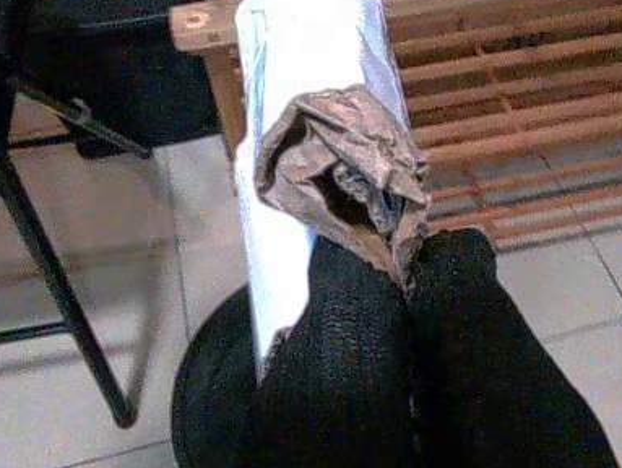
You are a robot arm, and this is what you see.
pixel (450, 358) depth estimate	0.066m
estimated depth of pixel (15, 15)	0.662m
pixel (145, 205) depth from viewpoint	0.939m
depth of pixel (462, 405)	0.062m
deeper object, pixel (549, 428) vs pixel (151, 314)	Pixel (151, 314)
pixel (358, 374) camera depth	0.065m
